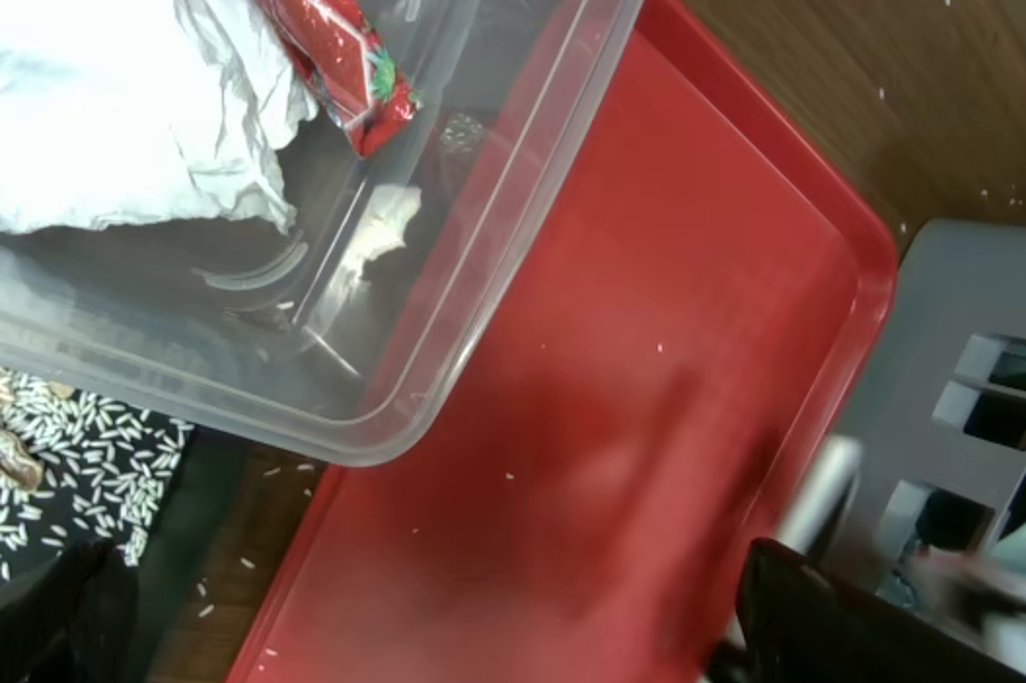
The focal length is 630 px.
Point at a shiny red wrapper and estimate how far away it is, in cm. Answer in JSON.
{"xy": [341, 65], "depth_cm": 20.3}
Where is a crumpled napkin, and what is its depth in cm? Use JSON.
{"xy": [30, 94], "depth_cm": 16.7}
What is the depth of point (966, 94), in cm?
39.9
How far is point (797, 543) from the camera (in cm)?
40.7
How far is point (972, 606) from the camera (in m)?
0.338
